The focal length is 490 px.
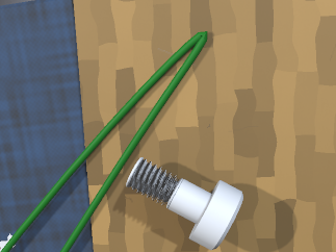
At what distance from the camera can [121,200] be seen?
9.67 inches

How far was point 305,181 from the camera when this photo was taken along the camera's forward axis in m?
0.230

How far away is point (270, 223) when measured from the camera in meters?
0.235

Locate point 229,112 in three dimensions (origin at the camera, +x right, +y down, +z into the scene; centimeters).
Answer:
(2.9, -0.6, 23.3)

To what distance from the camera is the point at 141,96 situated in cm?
23.6

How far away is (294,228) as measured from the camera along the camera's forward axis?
23.3cm

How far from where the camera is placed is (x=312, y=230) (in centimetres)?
23.2

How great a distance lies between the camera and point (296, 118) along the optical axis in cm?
22.8

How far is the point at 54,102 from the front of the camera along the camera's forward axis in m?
0.249

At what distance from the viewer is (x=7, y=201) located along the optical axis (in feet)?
0.848

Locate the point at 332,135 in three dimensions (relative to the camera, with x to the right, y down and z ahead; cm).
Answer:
(7.6, 0.5, 22.6)
